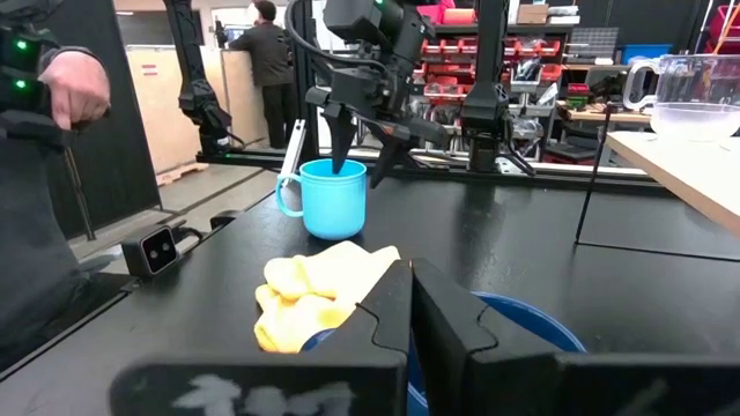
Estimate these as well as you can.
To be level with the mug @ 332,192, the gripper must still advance 0.352 meters.
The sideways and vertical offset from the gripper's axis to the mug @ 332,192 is 0.062 meters to the left and 0.090 meters down.
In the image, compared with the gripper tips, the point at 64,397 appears lower.
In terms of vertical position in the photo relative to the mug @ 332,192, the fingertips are further down.
